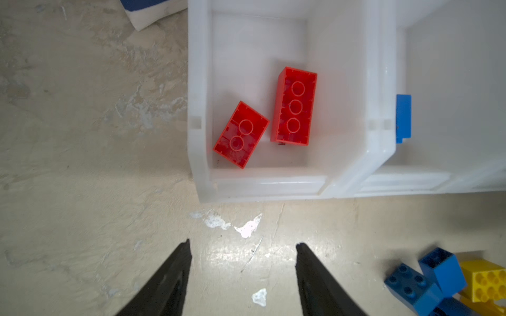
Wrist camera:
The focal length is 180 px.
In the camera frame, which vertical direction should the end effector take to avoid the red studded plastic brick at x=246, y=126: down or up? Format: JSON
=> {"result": "down"}
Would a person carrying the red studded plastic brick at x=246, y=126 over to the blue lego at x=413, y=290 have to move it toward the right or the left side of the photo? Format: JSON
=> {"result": "right"}
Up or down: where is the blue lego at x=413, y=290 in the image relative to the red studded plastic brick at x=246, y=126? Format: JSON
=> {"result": "down"}
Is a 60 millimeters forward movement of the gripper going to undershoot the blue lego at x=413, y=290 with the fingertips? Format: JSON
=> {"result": false}
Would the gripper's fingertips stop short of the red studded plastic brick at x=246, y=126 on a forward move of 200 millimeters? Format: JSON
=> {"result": false}
